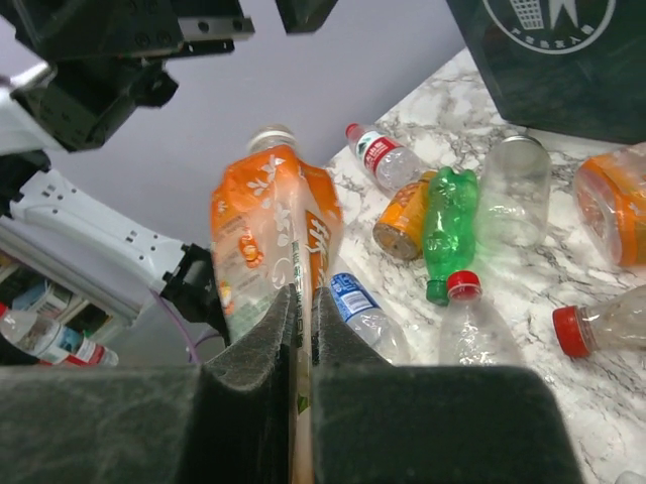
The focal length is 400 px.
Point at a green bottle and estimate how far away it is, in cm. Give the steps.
Pixel: (449, 237)
Edges: (423, 235), (474, 237)
Size in the image = √((474 - 423)² + (237 - 235)²) = 51 px
Real size ≈ 5.4 cm
Distance from the camera = focal length · real size / size in the image = 400 · 5.4 / 51 = 42.4 cm
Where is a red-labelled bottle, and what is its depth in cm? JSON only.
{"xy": [613, 325], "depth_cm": 29.2}
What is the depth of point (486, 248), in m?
0.445
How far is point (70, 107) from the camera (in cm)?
27.4
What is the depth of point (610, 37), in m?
0.340
